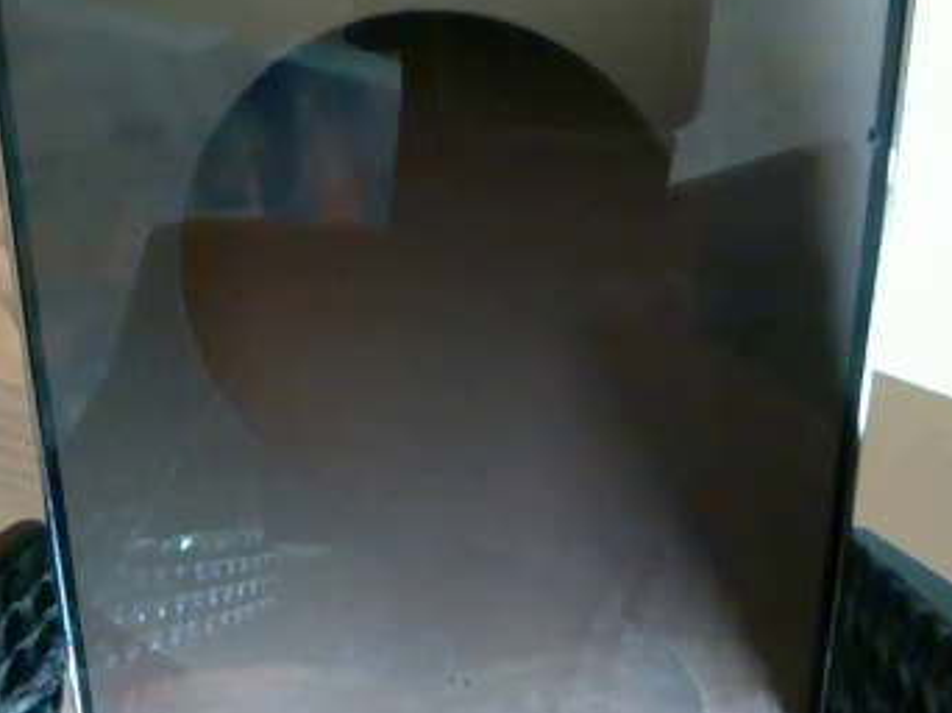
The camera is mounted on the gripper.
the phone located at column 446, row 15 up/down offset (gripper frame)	up: 2.2 in
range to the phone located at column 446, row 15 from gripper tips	2.3 in
